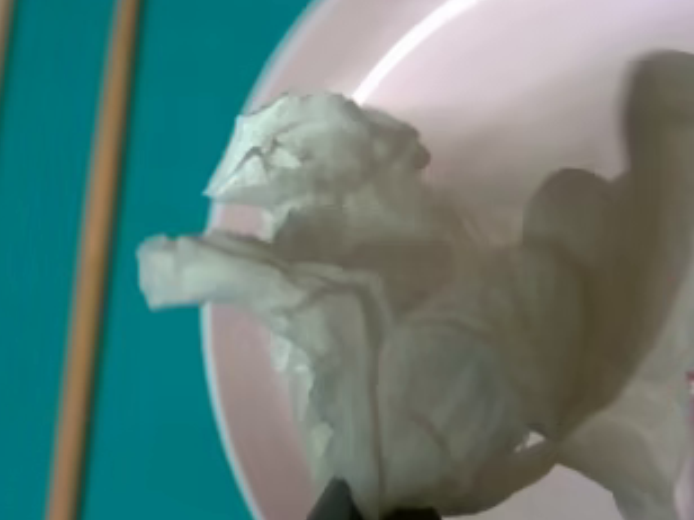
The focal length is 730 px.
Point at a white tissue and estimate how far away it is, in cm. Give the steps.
Pixel: (555, 374)
Endpoints: (270, 105), (686, 375)
Span in pixels = √((686 − 270)² + (375 − 105)²) = 496 px
Actual span ≈ 7.9 cm
Distance = focal length × actual span / span in pixels = 730 × 7.9 / 496 = 11.6 cm
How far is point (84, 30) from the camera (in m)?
0.198
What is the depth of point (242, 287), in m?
0.115
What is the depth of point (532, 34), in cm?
15.9
